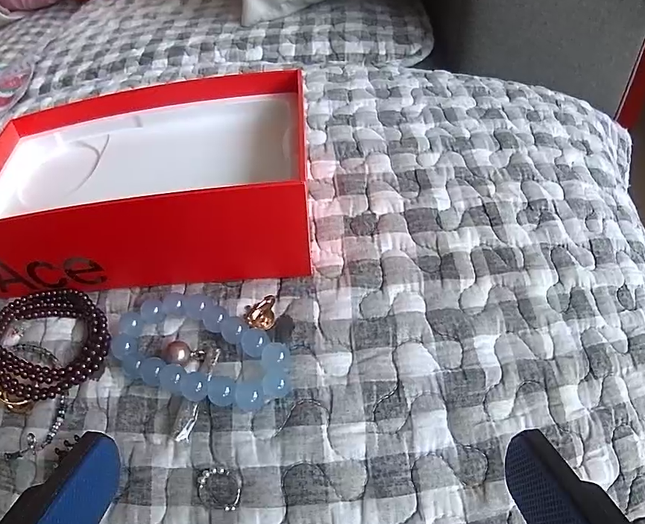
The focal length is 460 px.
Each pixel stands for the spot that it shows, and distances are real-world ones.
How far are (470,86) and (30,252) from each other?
309 millimetres

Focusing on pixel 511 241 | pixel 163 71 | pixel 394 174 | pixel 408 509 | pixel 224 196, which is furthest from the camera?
pixel 163 71

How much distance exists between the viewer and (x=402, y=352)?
0.615 feet

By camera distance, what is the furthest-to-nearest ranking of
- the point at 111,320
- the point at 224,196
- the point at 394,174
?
the point at 394,174 > the point at 111,320 > the point at 224,196

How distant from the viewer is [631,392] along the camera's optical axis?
0.559ft

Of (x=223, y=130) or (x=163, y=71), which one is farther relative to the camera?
(x=163, y=71)

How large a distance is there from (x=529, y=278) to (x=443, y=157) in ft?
0.309

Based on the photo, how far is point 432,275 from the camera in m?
0.211

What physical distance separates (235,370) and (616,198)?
255mm

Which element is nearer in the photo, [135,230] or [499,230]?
[135,230]

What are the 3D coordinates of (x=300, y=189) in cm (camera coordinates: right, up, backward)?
(-0.8, 2.7, -17.0)

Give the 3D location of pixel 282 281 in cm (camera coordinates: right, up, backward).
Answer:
(-1.8, -0.9, -21.2)

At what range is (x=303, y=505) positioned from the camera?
0.147m

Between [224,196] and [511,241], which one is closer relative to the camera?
[224,196]

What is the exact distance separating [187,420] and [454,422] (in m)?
0.106

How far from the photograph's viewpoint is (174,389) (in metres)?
0.179

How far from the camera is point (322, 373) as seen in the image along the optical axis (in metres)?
0.183

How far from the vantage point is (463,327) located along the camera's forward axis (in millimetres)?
193

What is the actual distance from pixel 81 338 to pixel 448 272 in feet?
0.587

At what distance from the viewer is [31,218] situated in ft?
0.554

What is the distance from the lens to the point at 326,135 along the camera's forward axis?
0.924 feet

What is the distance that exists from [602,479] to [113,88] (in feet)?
1.391

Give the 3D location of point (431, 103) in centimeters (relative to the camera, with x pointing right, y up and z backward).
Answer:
(7.5, 11.1, -30.1)
